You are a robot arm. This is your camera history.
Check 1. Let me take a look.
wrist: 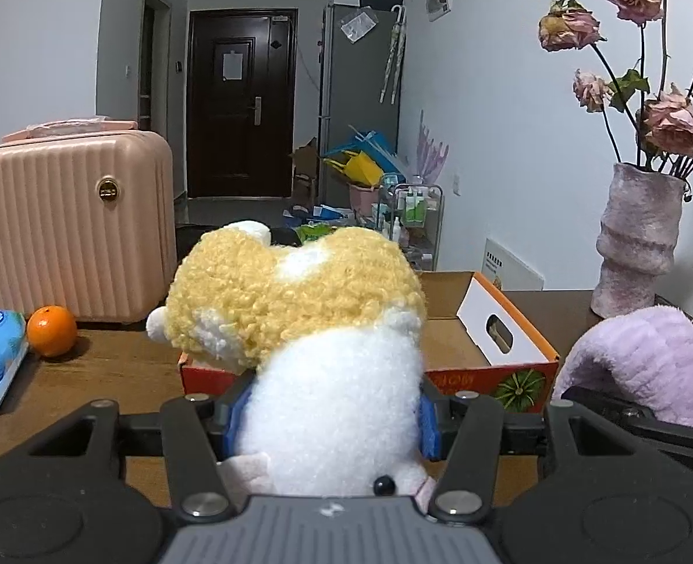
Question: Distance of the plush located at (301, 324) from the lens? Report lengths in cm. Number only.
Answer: 12.9

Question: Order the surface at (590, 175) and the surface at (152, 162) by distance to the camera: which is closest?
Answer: surface at (152, 162)

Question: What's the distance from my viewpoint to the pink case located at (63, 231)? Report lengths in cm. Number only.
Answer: 43.1

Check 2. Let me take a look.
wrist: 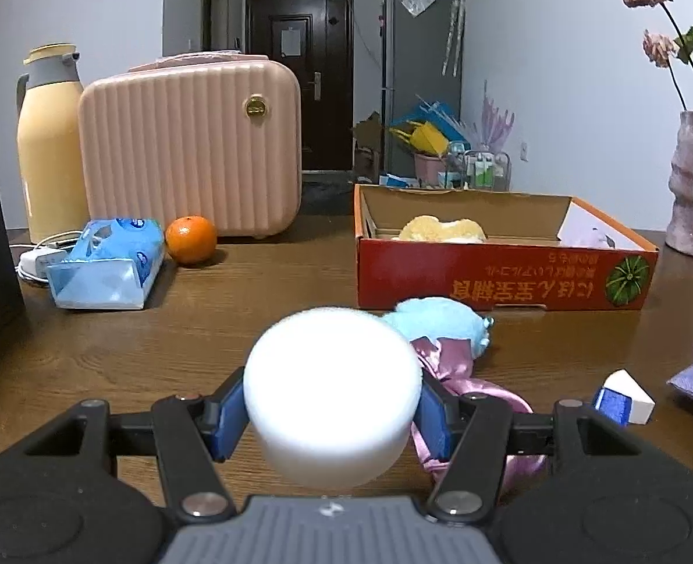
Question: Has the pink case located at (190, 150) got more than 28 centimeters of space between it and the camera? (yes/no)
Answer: Yes

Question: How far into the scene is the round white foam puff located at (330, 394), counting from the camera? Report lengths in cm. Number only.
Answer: 12.0

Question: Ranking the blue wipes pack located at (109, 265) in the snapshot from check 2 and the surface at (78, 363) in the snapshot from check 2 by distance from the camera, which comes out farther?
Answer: blue wipes pack located at (109, 265) in the snapshot from check 2

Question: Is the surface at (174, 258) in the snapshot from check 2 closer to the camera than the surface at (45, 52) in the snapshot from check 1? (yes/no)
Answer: Yes

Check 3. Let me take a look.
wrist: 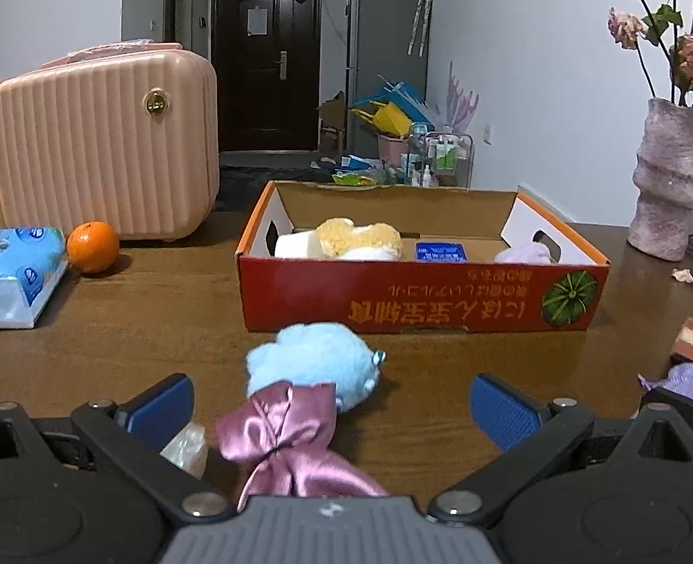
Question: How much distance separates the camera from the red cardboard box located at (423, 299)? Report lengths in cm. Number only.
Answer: 34.9

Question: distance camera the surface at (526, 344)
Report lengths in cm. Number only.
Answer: 35.7

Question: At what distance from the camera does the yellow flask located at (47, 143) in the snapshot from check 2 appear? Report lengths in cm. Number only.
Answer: 50.0

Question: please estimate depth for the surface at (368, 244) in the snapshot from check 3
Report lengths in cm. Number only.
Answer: 40.1

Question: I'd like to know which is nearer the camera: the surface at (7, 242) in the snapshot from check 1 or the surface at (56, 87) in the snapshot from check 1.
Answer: surface at (7, 242) in the snapshot from check 1

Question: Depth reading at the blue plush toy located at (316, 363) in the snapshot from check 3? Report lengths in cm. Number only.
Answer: 27.2

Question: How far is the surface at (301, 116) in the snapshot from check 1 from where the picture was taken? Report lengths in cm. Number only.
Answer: 449.0

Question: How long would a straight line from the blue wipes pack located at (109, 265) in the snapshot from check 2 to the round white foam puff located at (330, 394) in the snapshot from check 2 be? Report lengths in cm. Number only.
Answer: 33.9

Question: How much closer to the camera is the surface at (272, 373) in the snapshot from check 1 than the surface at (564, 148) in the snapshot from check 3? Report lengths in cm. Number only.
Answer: 108.5

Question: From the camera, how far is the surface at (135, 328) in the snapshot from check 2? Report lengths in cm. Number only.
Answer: 36.8

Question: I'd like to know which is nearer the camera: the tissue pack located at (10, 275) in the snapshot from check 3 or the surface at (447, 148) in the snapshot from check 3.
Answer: tissue pack located at (10, 275) in the snapshot from check 3

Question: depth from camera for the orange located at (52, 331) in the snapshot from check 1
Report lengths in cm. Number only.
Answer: 40.4

